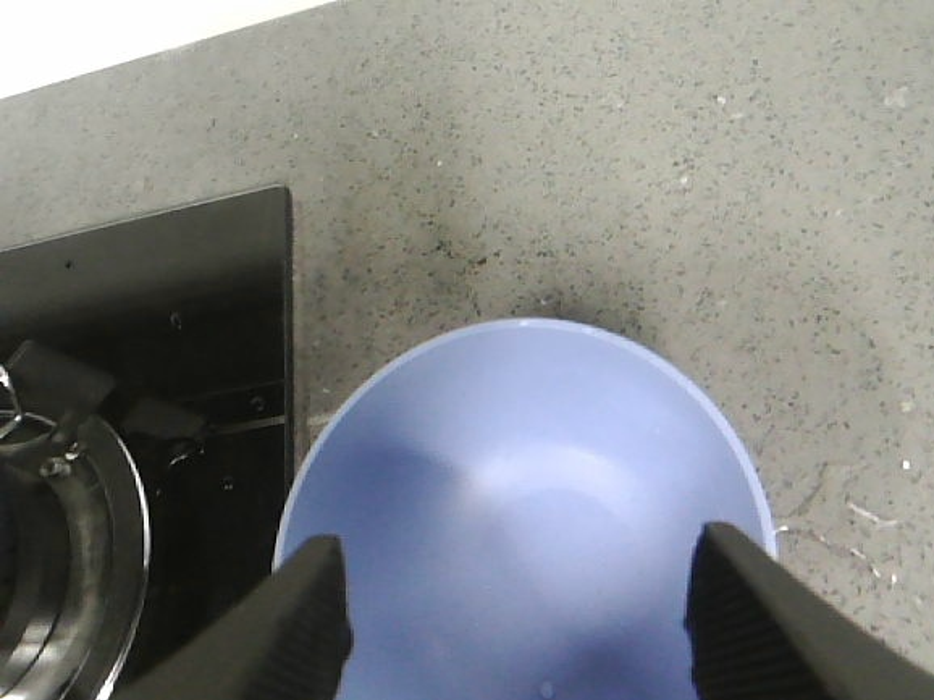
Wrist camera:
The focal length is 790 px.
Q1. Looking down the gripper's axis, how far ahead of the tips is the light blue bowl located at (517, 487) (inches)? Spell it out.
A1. seven inches

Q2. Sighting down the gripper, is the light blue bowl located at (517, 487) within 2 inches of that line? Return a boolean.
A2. false

